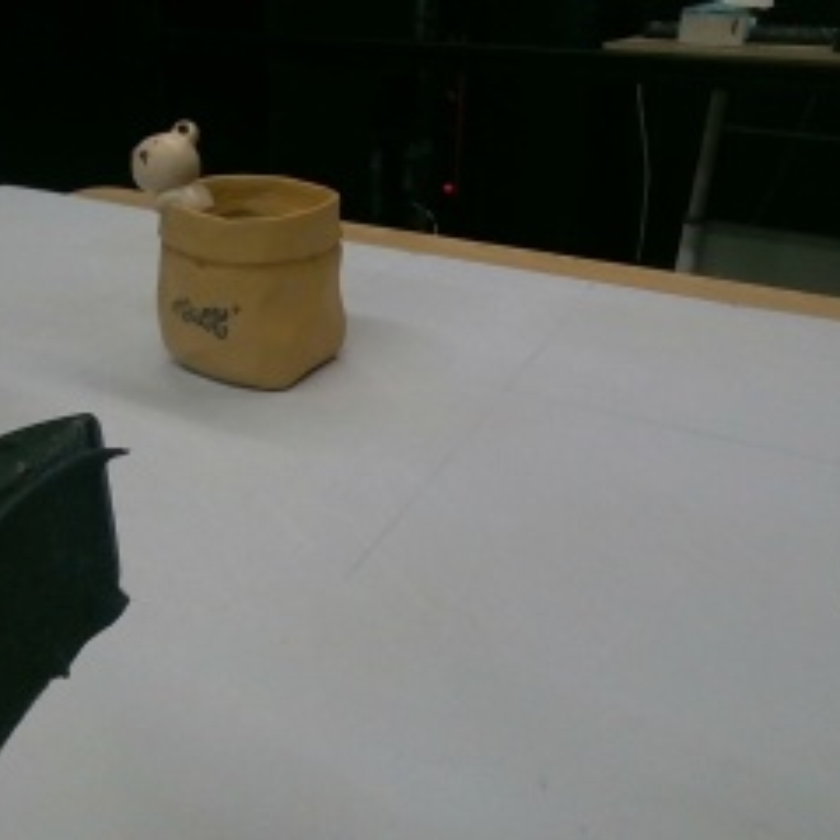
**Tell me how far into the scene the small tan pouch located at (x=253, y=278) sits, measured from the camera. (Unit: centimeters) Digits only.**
30.7

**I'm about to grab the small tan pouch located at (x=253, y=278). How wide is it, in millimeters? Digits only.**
77

